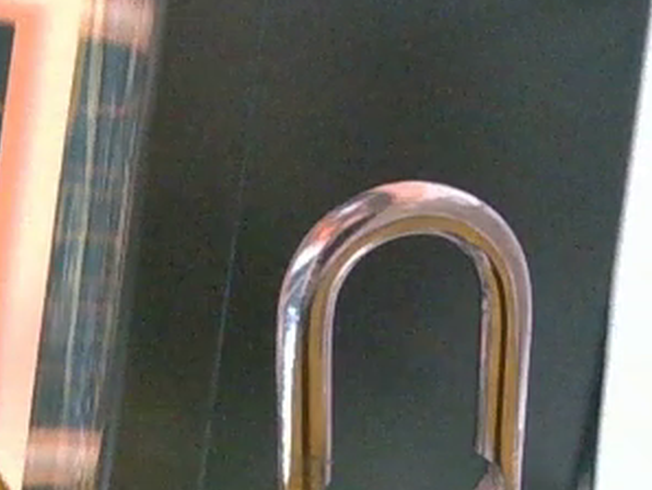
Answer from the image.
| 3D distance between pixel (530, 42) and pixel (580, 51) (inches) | 0.4 |
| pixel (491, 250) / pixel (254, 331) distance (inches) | 2.5 |
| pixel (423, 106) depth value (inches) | 5.6 |
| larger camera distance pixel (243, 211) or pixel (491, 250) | pixel (243, 211) |
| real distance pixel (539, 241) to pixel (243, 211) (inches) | 2.1 |
